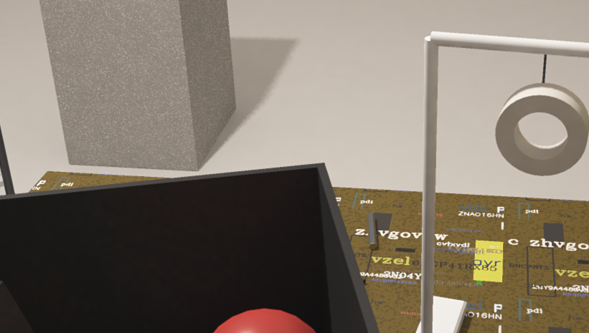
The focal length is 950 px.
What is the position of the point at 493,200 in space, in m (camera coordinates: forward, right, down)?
(0.934, 0.196, 0.034)

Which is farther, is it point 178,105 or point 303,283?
point 178,105

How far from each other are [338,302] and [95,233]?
0.178 metres

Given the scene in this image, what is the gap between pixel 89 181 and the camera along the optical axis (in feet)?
3.324

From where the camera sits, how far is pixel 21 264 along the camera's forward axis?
660mm

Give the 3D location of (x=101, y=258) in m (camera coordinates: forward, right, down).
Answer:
(0.666, -0.135, 0.064)

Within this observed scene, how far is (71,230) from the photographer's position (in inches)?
25.70

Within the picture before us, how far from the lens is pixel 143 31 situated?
285.1 centimetres

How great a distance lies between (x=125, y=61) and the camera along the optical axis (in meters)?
2.913

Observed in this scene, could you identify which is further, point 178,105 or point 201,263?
point 178,105

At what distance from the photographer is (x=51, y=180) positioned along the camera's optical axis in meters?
1.019

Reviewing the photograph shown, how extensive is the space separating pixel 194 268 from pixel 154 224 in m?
0.047

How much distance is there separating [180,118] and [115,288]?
2313 mm

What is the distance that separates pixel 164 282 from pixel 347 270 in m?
0.184

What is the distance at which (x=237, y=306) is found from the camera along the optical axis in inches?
27.50

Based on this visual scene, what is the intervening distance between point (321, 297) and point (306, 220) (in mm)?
68

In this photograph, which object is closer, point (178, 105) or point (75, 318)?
point (75, 318)

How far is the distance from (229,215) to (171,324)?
10.1 cm

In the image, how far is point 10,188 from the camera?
207.7 centimetres

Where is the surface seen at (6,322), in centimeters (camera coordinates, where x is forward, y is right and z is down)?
(51.9, -15.7, 8.5)

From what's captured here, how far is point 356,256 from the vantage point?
33.86 inches
